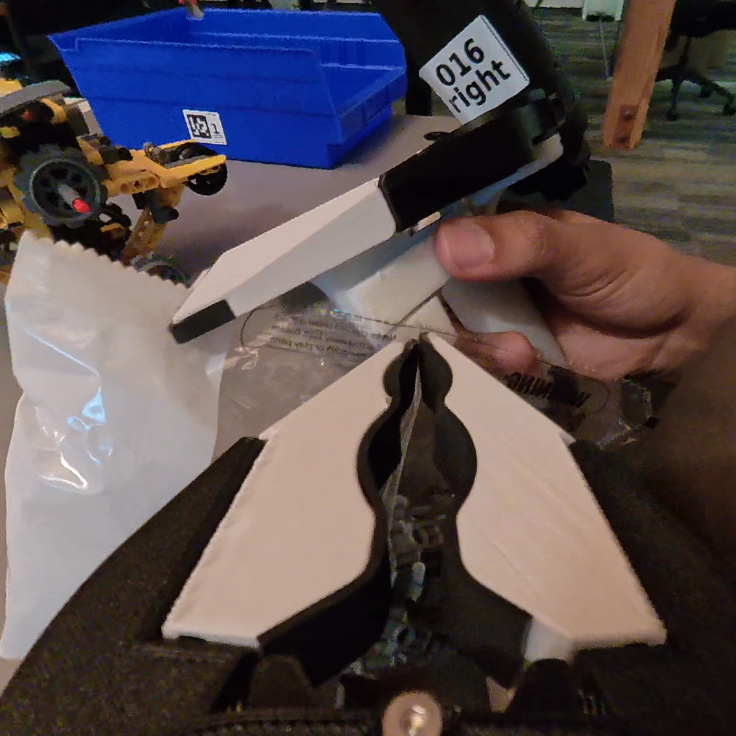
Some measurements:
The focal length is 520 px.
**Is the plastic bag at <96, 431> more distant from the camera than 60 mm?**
yes

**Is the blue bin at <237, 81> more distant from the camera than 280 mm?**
yes

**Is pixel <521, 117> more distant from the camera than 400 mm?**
no

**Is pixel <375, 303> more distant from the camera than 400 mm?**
no

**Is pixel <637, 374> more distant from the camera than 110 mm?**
yes

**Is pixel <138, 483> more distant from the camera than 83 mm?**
yes

